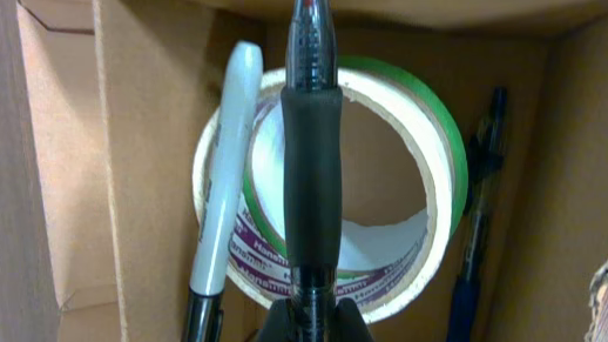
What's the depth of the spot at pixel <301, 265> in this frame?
7.4 cm.
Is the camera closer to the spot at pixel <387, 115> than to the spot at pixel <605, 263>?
No.
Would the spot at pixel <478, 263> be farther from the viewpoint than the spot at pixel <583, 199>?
Yes.
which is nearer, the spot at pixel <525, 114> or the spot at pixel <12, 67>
The spot at pixel <525, 114>.
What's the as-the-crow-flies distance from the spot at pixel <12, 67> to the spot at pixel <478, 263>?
32.6 cm.
